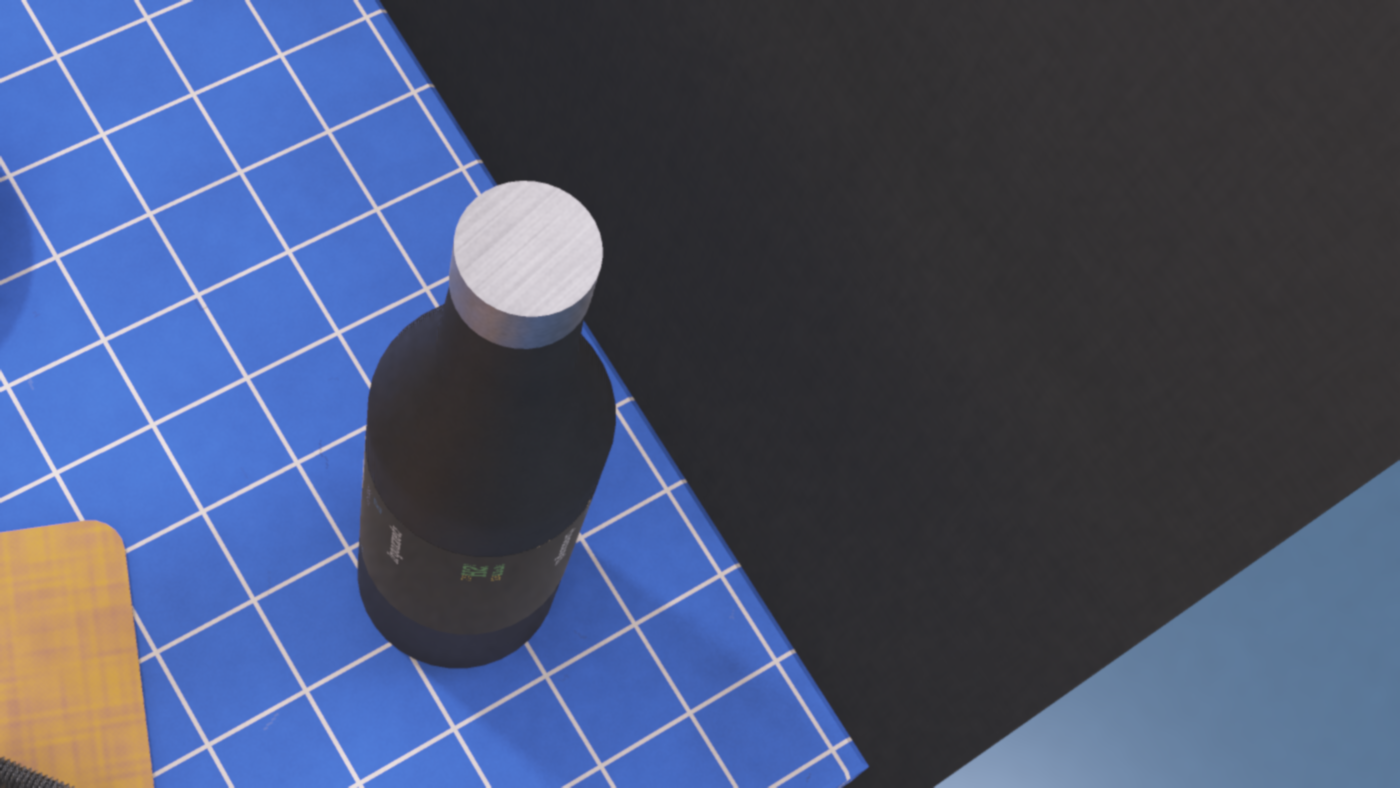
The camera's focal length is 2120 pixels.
The bottle @ x=486, y=435 sits 47.6 cm from the camera.
The distance from the camera to the surface at x=473, y=585 is 54.6 cm.
When the surface at x=943, y=673 and the surface at x=365, y=584 are compared by distance to the camera, the closer is the surface at x=365, y=584.
distance from the bottle @ x=486, y=435 to the surface at x=492, y=329 is roughly 5.1 cm
The distance between the lens and the surface at x=1337, y=665 is 153.0 cm.
The vector from the surface at x=473, y=585 to the surface at x=418, y=609 has a length of 3.8 cm.
The estimated depth of the surface at x=500, y=655 from the camera is 62.6 cm.
